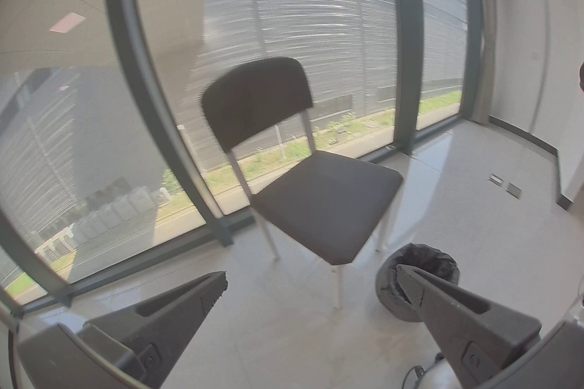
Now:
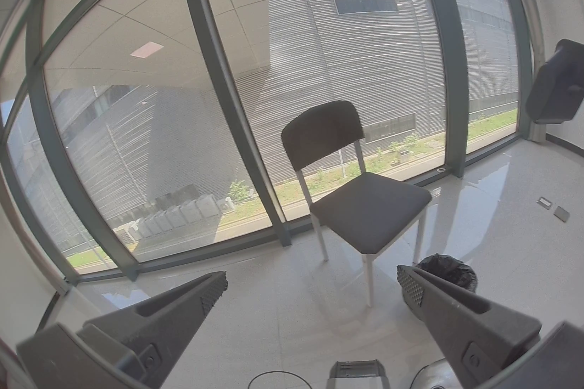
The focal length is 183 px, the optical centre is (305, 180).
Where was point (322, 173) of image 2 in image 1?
[261, 154]
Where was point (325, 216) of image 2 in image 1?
[272, 209]
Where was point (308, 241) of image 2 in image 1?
[252, 238]
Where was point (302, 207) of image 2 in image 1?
[242, 196]
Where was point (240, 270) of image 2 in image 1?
[178, 282]
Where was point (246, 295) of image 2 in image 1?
hidden
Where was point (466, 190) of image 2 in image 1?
[417, 167]
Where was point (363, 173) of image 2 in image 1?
[314, 153]
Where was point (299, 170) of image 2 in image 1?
[230, 152]
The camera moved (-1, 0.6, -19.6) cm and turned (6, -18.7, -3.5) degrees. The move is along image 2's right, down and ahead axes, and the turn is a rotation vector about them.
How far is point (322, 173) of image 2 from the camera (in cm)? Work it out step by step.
In image 1: (261, 154)
Lens distortion: small
Without the rotation = (261, 154) rotated by (-6, 18.7, 3.5) degrees = (323, 173)
Parallax in x = 323 - 322 = 1 px, too small to triangulate
Depth by eye ~ 118.2 cm
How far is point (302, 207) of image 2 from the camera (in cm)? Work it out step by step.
In image 1: (242, 196)
Lens distortion: small
Without the rotation = (242, 196) rotated by (-6, 18.7, 3.5) degrees = (302, 212)
Parallax in y = 212 - 207 = 5 px, too small to triangulate
Depth by eye ~ 128.2 cm
